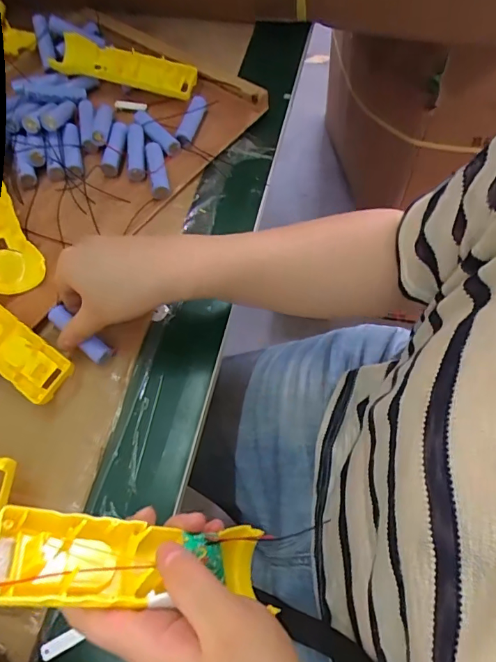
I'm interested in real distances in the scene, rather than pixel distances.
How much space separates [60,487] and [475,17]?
73.7 cm

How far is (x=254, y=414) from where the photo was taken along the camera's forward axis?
19.12 inches

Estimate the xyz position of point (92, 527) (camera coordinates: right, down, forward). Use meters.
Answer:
(-0.084, 0.106, 0.243)

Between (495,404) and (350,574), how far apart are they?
0.219 metres

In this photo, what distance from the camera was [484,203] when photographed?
0.879 ft

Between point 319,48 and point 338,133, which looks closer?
point 338,133

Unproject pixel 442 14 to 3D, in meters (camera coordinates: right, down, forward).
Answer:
(0.254, -0.414, 0.593)

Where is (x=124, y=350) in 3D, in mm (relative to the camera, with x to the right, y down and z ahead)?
(-109, 18, 401)

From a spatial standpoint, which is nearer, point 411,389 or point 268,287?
point 411,389

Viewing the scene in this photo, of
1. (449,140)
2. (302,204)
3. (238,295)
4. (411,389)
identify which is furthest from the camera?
(302,204)

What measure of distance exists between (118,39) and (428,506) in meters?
0.620

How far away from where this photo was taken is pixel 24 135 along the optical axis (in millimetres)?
479

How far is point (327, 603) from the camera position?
37.8cm

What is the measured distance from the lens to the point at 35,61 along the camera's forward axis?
53.8 cm

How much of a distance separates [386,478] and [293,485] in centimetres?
18.1

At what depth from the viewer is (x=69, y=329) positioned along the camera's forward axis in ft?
1.220

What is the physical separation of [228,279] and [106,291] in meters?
0.094

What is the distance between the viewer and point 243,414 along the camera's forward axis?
49.4 centimetres

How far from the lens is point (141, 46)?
55.8 cm

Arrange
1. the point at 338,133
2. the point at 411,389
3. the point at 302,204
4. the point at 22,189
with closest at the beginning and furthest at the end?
the point at 411,389
the point at 22,189
the point at 338,133
the point at 302,204

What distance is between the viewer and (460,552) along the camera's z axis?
0.211 metres

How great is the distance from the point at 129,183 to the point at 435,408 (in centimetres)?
37.5

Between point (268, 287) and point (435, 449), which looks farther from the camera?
point (268, 287)
